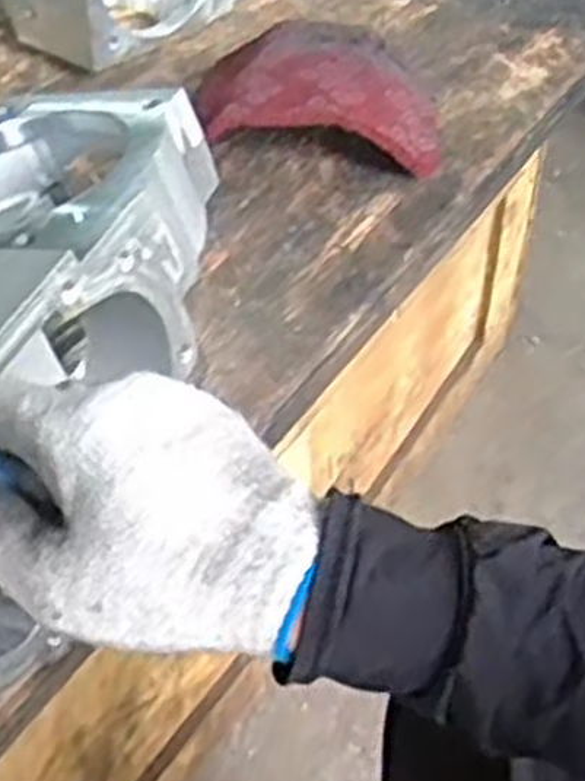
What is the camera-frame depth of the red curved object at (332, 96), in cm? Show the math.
Opposite edges: (194, 94), (440, 138)
Physical size across the view ≈ 19.9 cm
Size in pixels = √((440 - 194)² + (138 - 94)²) = 250 px
Focal length ≈ 1110 px
Depth = focal length · physical size / size in pixels = 1110 · 19.9 / 250 = 88.4 cm
